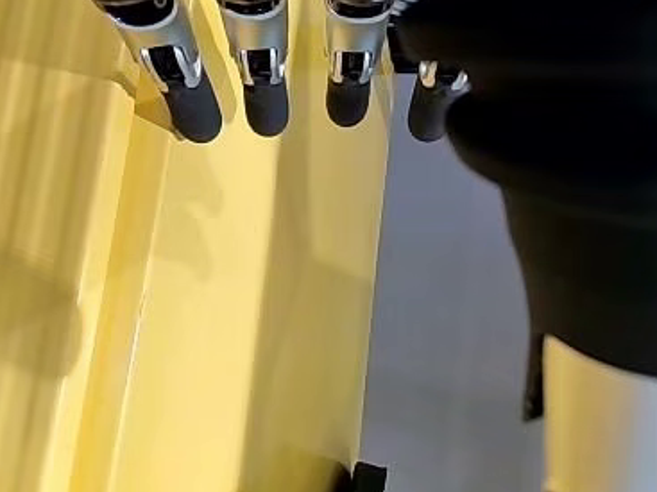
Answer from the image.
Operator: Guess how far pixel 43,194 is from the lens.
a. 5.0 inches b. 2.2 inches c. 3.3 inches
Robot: a
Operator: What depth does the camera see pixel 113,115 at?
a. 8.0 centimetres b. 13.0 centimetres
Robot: b
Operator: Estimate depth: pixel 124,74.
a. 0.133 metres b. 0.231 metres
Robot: a
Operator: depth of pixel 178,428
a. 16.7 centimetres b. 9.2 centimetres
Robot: a
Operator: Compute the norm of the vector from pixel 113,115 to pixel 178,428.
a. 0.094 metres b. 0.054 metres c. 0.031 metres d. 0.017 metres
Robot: a
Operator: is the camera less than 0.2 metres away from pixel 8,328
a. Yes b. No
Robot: a
